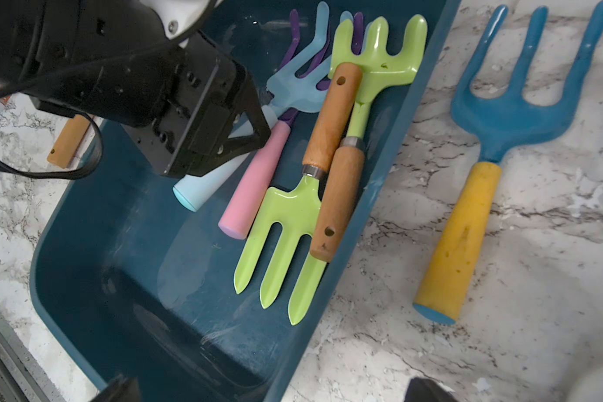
Rejecting the object shown higher in the frame, which of the yellow handle at <443, 291> or the wooden handle at <338, 104> would be chosen? Answer: the yellow handle
If a vertical line through the gripper splits the frame and I delete the piece holding the wooden handle at <338, 104>, is it the right or left piece that gets deleted? Answer: right
If the gripper drifted off the wooden handle at <338, 104> and ended up over the yellow handle at <443, 291>, which way did it drift, right or left? Answer: right
Would the yellow handle at <443, 291> survive a crop that discards the left half of the image? Answer: yes
